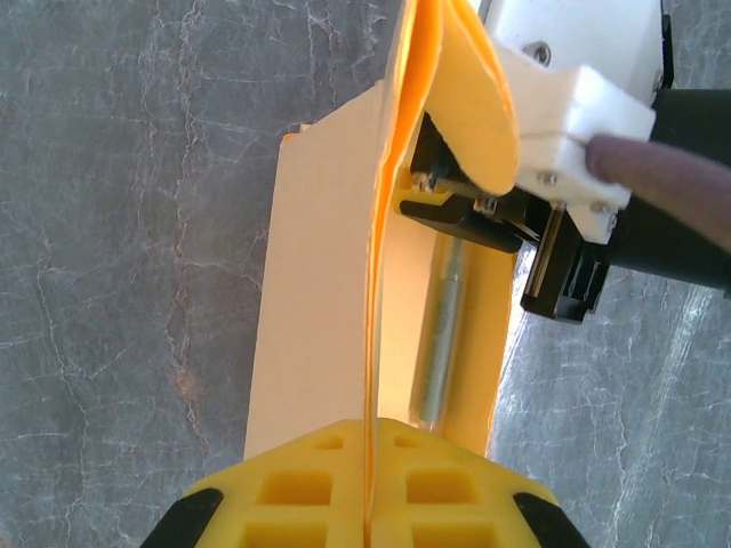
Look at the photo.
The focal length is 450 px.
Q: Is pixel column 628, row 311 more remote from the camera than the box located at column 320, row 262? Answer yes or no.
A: yes
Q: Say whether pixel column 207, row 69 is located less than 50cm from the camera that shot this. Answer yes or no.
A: yes
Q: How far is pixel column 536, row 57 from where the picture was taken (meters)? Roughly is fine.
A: About 0.09m from the camera.
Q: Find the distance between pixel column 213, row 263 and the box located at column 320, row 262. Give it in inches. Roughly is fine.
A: Best guess: 4in.
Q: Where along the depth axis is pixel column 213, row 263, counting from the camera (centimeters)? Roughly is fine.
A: Its depth is about 23cm.
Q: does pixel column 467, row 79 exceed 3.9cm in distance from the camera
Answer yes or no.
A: yes
